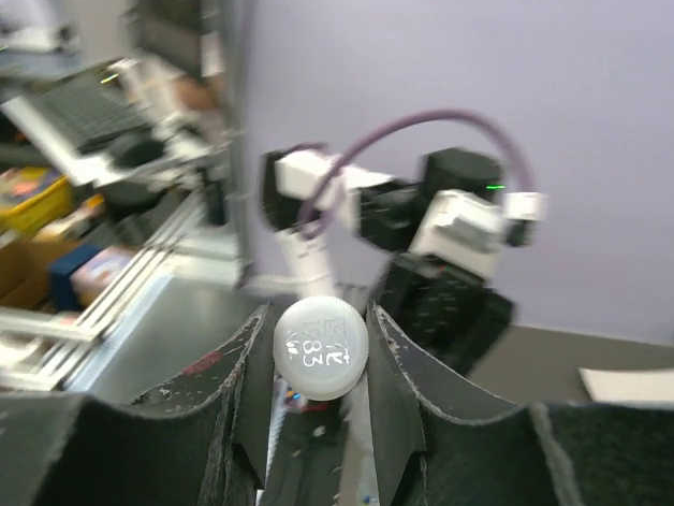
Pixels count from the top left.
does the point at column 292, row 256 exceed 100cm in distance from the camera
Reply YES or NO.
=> NO
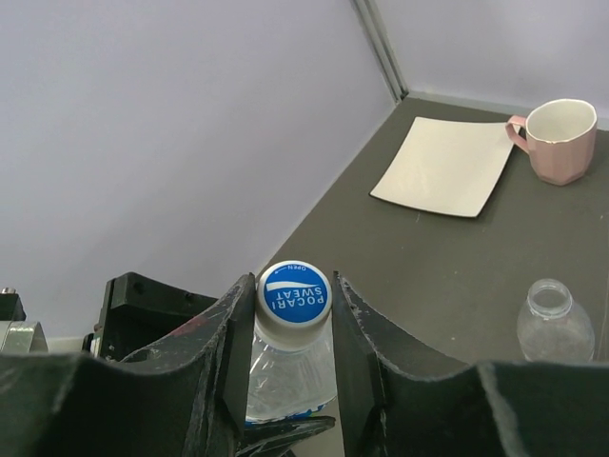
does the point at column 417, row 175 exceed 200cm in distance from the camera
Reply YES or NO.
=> NO
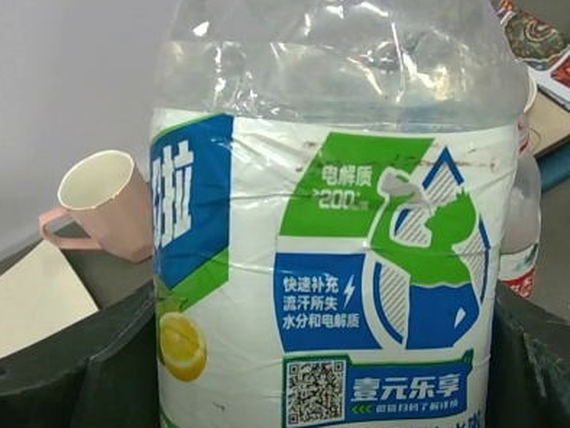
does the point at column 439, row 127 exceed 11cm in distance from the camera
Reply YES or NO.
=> NO
